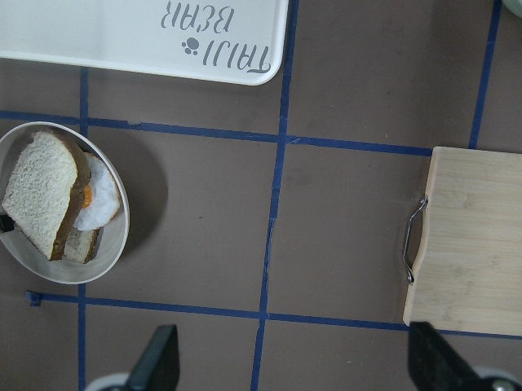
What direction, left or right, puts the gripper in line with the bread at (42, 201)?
left

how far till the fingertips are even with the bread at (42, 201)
11.3 inches

